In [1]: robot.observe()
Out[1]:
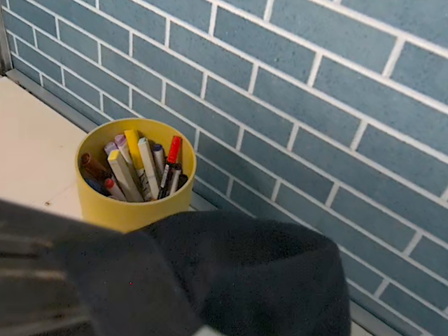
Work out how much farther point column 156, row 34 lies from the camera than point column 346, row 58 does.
11.9 cm
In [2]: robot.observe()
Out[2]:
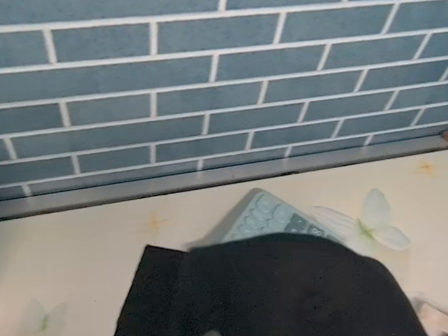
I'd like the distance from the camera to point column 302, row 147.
60.8 cm
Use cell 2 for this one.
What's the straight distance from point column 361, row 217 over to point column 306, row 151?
11.2 cm
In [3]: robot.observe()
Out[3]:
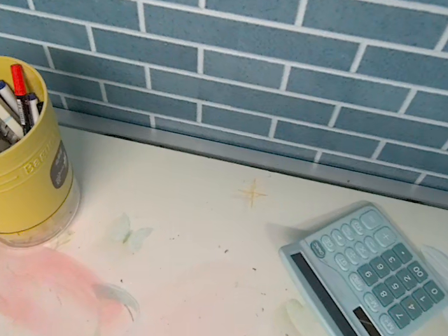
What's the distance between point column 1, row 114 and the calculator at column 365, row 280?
39.0 cm
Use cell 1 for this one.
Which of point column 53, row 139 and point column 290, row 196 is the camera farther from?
point column 53, row 139
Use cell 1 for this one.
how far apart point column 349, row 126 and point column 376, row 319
23.4 cm
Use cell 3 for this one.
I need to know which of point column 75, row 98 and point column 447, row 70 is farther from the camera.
point column 75, row 98
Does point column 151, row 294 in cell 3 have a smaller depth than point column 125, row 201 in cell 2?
yes
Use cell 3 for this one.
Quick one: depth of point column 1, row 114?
39.6 cm
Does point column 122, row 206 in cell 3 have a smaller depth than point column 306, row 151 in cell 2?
yes
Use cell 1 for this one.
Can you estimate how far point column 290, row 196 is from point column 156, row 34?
25.0 cm
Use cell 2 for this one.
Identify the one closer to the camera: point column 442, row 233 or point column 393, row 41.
point column 393, row 41
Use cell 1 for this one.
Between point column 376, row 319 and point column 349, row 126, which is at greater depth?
point column 376, row 319
